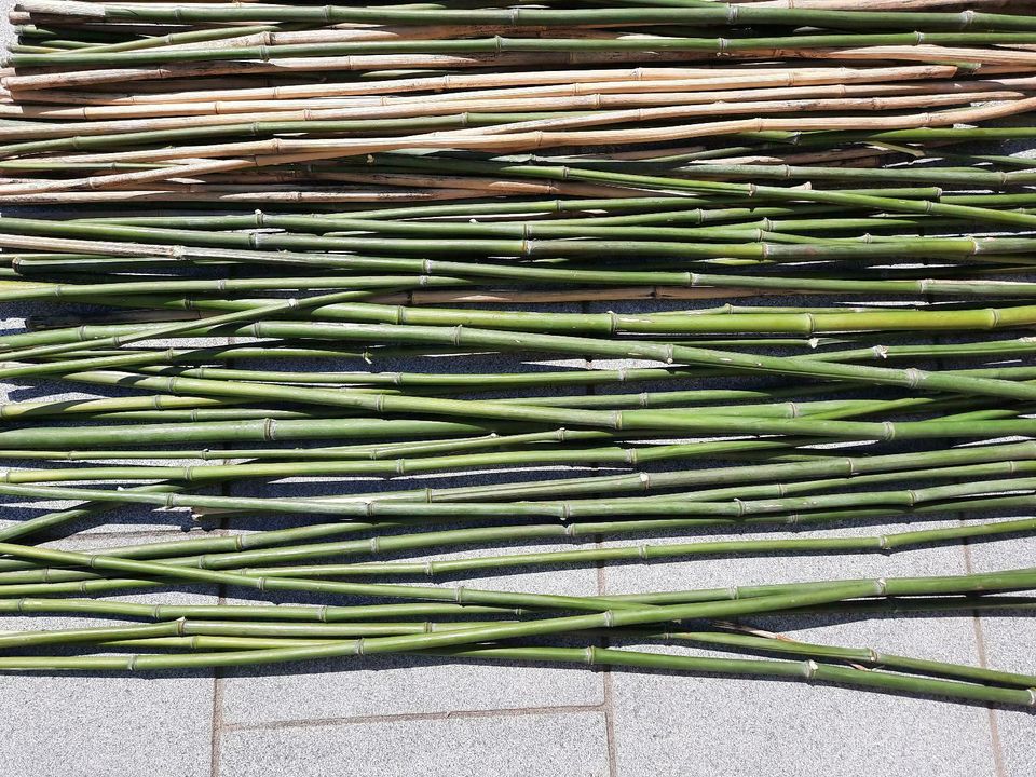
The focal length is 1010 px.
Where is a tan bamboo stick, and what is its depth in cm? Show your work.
Location: (536, 103)
Endpoints: (0, 125), (1020, 95)
Apparent size = sqrt((1020 - 0)**2 + (125 - 95)**2) = 1020 px
True size ~ 90.0 cm
Depth = focal length * true size / apparent size = 1010 * 90.0 / 1020 = 89.1 cm
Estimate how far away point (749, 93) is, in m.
0.90
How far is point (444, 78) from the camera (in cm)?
90.2
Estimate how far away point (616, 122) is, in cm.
89.6
